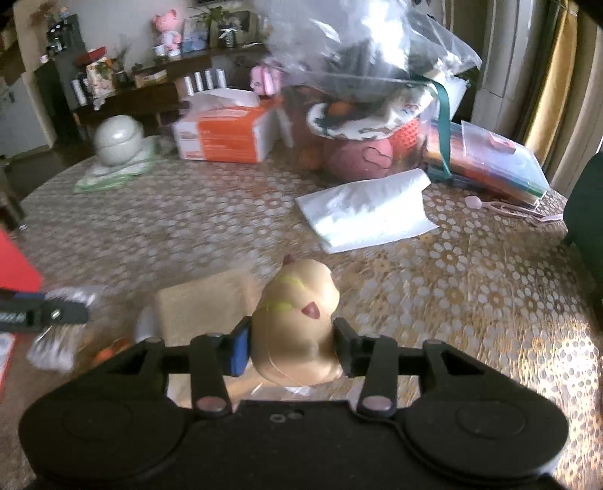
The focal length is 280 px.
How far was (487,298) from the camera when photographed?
22.6 centimetres

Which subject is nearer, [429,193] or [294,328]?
[294,328]

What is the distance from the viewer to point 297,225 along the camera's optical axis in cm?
29.7

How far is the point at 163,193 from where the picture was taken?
0.352 meters

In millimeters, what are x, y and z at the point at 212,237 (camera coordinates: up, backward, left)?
(21, -292, 89)

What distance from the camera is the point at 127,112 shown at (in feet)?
5.236

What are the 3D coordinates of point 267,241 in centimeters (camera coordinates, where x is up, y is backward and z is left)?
(1.6, -28.5, 2.9)

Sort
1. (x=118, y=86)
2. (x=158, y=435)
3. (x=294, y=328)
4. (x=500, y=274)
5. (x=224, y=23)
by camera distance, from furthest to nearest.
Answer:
(x=118, y=86), (x=224, y=23), (x=500, y=274), (x=294, y=328), (x=158, y=435)

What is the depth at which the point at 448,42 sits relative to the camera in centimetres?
19.5

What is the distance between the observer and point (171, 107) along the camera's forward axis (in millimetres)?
1554

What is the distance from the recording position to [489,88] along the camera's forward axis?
39.18 inches

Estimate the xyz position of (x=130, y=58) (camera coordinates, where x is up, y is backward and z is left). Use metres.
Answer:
(1.554, -1.502, 1.299)

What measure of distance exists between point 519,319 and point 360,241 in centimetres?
18.6

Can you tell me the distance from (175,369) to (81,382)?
33 millimetres

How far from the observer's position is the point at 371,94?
0.248 meters

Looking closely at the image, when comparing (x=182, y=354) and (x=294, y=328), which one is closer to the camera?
(x=182, y=354)

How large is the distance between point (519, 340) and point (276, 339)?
0.779ft

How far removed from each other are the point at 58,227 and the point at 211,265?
314 millimetres

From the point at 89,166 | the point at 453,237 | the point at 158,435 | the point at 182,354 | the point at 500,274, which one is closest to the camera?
the point at 158,435

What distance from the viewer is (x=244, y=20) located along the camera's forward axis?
125.6 cm

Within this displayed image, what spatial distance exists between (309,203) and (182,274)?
156mm

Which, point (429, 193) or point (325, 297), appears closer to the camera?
point (325, 297)

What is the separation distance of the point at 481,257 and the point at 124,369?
12.43 inches
